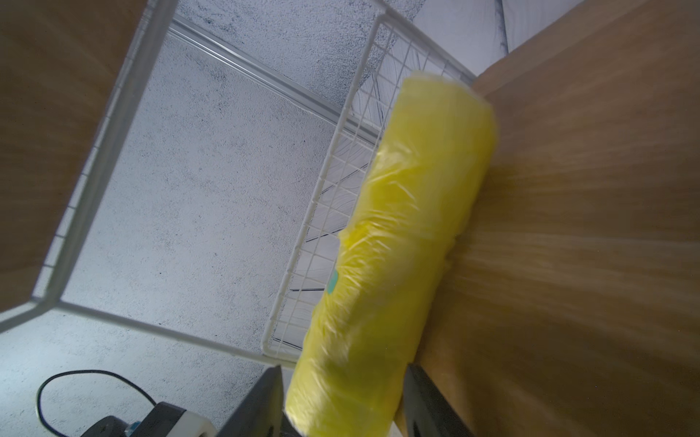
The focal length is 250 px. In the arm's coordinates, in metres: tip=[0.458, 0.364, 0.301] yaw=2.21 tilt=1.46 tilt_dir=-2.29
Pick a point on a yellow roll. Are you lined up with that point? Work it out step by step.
Yellow roll: at (409, 227)
Spot straight below the gripper: (350, 373)
Error right in the image: about 0.045 m
Error up in the image: about 0.037 m
Image right, in the arm's axes = (cos(yaw), sin(yaw)) = (cos(2.21), sin(2.21)) = (-0.597, 0.803)
Image up, in the arm's axes = (-sin(yaw), cos(yaw)) = (-0.803, -0.597)
Move = error right * image right + error up * image up = 0.045 * (-0.597, 0.803) + 0.037 * (-0.803, -0.597) = (-0.057, 0.014) m
New position = tip + move = (0.458, 0.364) + (-0.057, 0.014) = (0.401, 0.378) m
Length of the move = sqrt((-0.057)^2 + 0.014^2) = 0.059 m
Lined up (within 0.02 m)? 0.059 >= 0.02, so no
